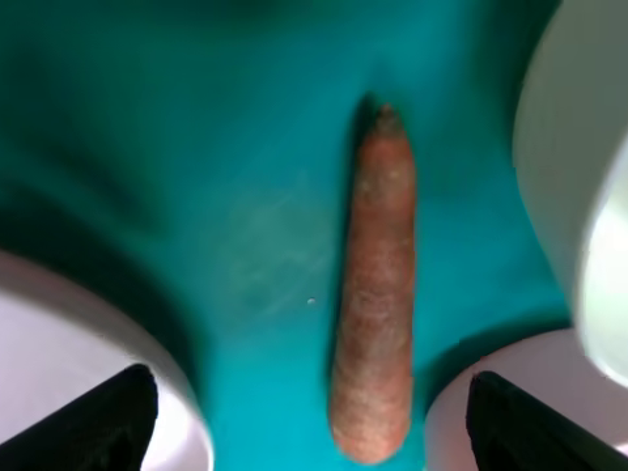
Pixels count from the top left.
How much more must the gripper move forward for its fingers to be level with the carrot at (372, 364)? 2.2 centimetres
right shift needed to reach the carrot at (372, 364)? yes
